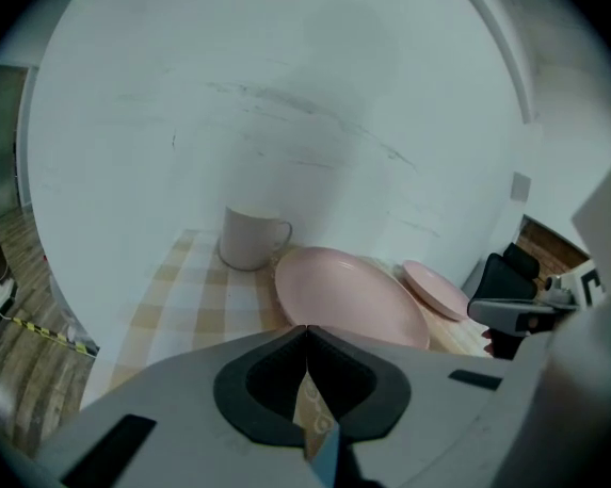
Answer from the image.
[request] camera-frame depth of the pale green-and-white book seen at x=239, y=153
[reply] There isn't a pale green-and-white book in this view.
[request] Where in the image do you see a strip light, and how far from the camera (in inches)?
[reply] There isn't a strip light in this view.
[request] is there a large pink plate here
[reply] Yes
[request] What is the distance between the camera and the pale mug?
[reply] 8.5 in
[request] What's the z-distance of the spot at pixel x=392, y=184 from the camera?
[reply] 14.9 in
